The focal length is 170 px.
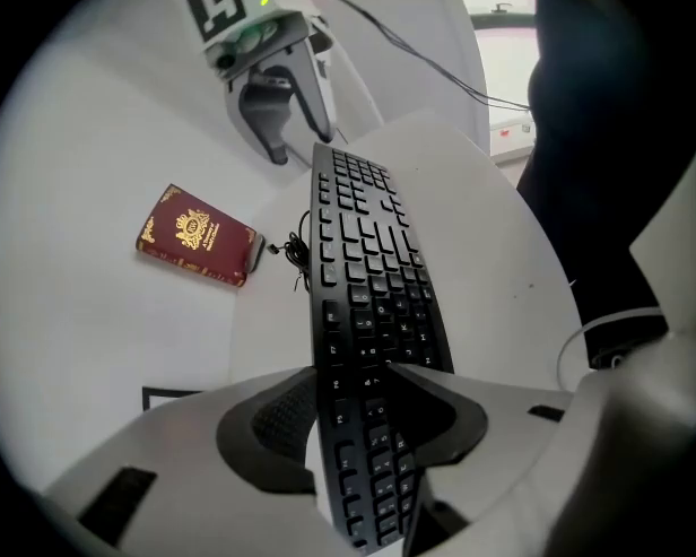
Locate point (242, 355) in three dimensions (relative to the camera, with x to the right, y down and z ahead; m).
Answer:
(-0.236, 0.173, 0.327)

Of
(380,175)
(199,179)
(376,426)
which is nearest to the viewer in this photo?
(376,426)

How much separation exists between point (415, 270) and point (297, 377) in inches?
5.00

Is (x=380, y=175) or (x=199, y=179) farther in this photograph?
(x=199, y=179)

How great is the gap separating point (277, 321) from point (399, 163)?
35.4 cm

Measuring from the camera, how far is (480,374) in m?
0.121

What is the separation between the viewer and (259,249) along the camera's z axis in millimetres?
399

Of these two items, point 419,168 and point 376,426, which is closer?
point 376,426

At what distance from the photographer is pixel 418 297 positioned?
13.8cm

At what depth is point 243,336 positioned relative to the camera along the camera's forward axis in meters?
0.345

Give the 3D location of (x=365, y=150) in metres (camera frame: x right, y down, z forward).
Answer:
(0.039, -0.279, 0.320)

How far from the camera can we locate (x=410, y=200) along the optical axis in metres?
0.221

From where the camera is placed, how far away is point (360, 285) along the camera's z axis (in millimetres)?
130

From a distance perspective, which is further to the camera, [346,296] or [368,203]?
[368,203]

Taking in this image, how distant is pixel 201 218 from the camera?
335mm

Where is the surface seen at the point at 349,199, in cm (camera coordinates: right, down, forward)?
(0.2, -7.6, 15.6)

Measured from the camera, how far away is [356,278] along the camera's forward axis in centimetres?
12.9

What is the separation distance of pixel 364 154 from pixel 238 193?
46.6 centimetres

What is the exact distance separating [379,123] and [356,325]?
0.836 metres

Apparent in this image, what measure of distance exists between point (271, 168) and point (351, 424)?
36.24 inches

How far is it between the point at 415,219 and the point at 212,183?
611 millimetres

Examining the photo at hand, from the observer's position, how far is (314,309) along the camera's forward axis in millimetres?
116

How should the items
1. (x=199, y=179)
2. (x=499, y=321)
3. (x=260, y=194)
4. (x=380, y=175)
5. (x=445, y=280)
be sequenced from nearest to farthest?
(x=499, y=321)
(x=445, y=280)
(x=380, y=175)
(x=199, y=179)
(x=260, y=194)
